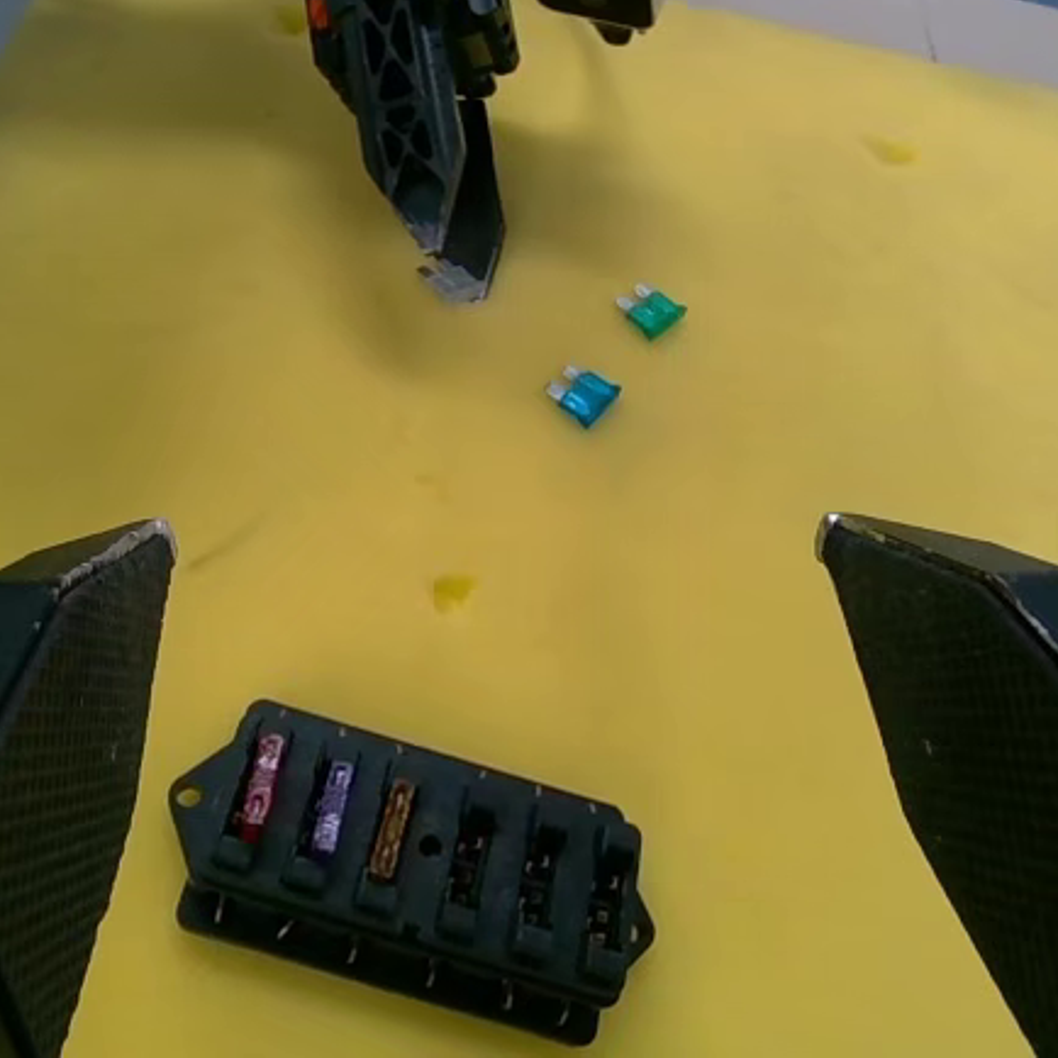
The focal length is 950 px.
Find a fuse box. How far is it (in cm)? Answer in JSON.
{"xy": [408, 866], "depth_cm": 18.9}
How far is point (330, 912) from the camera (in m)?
0.182
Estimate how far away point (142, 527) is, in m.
0.100
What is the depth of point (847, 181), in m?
0.368
